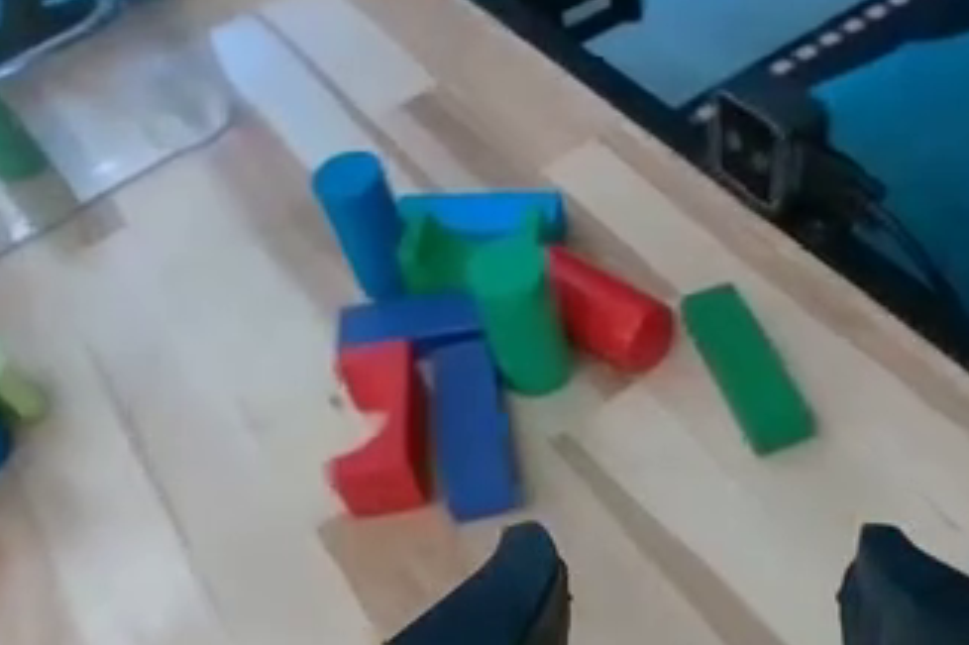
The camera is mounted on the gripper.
Viewed from the camera, which direction does the green bar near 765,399 move if it trades places with the red block near 619,325: right or left? left
Want the green bar closer to the image centre? Push it from which side, right or left? right
